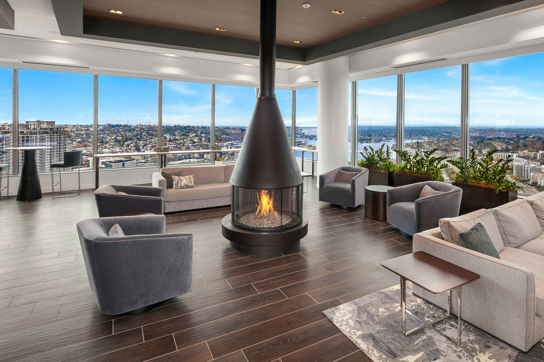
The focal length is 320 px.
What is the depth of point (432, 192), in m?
4.59
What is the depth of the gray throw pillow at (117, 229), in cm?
274.0
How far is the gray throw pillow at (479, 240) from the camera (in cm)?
246.1
